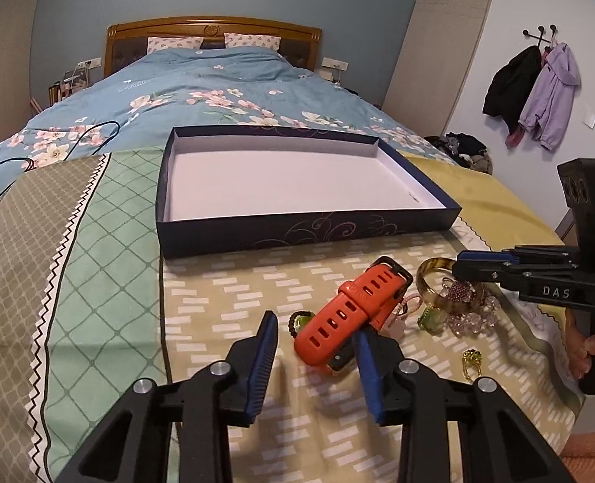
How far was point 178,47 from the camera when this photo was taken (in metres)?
1.421

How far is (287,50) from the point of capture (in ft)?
5.822

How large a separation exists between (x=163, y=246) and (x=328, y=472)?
16.6cm

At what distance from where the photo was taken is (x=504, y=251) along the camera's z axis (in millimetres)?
188

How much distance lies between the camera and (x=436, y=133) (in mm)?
1879

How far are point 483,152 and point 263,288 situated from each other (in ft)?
6.197

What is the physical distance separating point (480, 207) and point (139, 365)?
1.515 ft

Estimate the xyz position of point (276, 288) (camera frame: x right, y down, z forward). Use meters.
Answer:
(-0.014, 0.031, 0.174)

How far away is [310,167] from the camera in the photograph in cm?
31.6

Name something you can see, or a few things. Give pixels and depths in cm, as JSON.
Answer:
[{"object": "orange watch", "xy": [347, 313], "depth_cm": 10.8}]

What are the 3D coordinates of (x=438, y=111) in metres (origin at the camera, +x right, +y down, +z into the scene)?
(1.151, -1.099, 1.802)

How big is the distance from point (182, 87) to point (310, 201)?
771 millimetres

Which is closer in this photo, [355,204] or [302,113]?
[355,204]

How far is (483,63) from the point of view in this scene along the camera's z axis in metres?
1.268

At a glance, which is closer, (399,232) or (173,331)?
(173,331)

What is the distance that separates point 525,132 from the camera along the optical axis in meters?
1.115

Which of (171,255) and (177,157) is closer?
(171,255)

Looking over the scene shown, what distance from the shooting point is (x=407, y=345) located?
0.156 meters
